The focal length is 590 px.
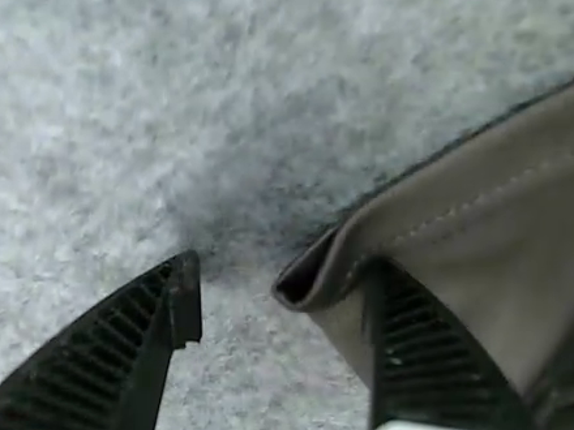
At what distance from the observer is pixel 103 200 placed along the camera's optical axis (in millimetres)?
112

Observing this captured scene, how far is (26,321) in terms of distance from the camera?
13.9 centimetres

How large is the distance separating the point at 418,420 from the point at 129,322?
0.05m

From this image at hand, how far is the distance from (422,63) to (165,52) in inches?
1.58

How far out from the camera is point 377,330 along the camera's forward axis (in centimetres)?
10.5

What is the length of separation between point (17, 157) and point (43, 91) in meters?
0.02

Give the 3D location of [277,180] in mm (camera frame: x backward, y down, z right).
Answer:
(-111, -6, -2)

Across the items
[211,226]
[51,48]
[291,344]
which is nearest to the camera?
[51,48]

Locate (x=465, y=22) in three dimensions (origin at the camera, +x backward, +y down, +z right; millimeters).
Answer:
(-90, -28, 26)

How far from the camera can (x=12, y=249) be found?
12.2 centimetres

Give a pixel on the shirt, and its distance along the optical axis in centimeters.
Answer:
(498, 220), 11.9 centimeters

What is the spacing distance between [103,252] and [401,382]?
0.214 feet

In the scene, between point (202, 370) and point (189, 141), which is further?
point (202, 370)

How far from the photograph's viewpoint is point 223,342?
0.15 meters

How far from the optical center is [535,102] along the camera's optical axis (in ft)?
0.33

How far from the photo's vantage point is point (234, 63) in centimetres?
9.3

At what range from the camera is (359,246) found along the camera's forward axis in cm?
12.0
